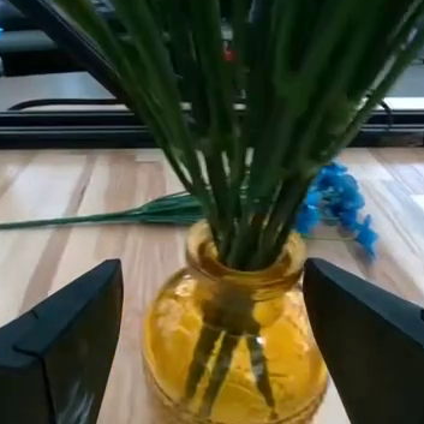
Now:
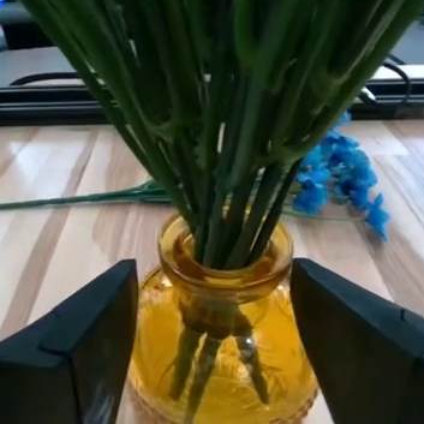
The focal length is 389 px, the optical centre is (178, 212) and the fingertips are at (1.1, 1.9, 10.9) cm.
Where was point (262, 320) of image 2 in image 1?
[277, 319]
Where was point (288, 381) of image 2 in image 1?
[294, 385]
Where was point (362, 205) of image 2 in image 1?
[351, 226]
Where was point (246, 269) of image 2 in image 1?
[265, 271]
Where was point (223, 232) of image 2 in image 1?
[246, 236]
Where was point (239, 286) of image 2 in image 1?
[258, 286]
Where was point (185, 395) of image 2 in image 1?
[199, 392]
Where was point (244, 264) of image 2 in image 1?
[263, 266]
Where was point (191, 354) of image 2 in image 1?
[209, 352]
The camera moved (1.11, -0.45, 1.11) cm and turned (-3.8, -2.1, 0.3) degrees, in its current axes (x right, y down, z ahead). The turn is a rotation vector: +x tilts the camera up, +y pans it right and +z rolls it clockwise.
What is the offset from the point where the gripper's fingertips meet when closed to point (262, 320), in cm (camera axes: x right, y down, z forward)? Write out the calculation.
In image 1: (277, 319)
Lens distortion: small
With the camera's turn undone = (277, 319) rotated by (3.8, 2.1, -0.3) degrees = (291, 292)
Parallax in x = 291 - 262 = 29 px
Pixels from centre = 291 - 178 = 113 px
Depth = (focal length × move right - pixels from centre × move ahead) / parallax = (389 × 1.11 - 113 × 1.11) / 29 = (431.79 - 125.43) / 29 = 306.36 / 29 = 10.6 cm
Right of the camera = (x - centre x) × depth / focal length = (262 - 178) × 10.6 / 389 = 2.3 cm
Down from the camera = (y - centre y) × depth / focal length = (320 - 212) × 10.6 / 389 = 2.9 cm
From the fingertips = (right, down, depth) - fingertips = (2.3, 2.9, 10.6) - (1.1, 1.9, 10.9) = (1.2, 1.0, -0.3) cm
Would the fingertips close on that exact spot? yes
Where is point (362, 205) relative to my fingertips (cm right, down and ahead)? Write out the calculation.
In image 1: (351, 226)
Lens distortion: small
With the camera's turn undone = (351, 226) rotated by (3.8, 2.1, -0.3) degrees = (368, 199)
Parallax in x = 368 - 362 = 6 px, too small to triangulate
Depth by eye ≈ 29.4 cm
Right of the camera = (x - centre x) × depth / focal length = (362 - 178) × 29.4 / 389 = 13.9 cm
Down from the camera = (y - centre y) × depth / focal length = (205 - 212) × 29.4 / 389 = -0.5 cm
From the fingertips = (right, down, depth) - fingertips = (13.9, -0.5, 29.4) - (1.1, 1.9, 10.9) = (12.8, -2.4, 18.5) cm
Would the fingertips close on that exact spot? no
